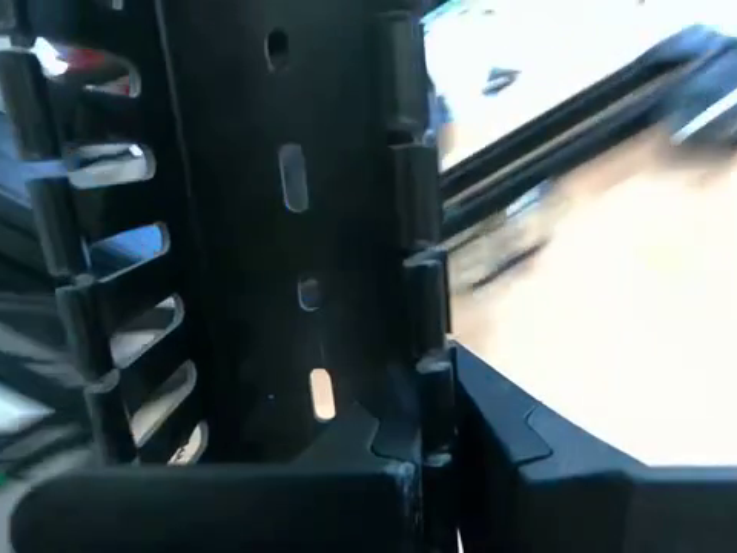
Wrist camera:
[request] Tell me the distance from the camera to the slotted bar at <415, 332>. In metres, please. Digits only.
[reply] 0.078
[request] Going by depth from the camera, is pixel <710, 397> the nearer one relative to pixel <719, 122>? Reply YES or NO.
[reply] YES
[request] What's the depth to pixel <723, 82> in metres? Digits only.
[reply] 0.389
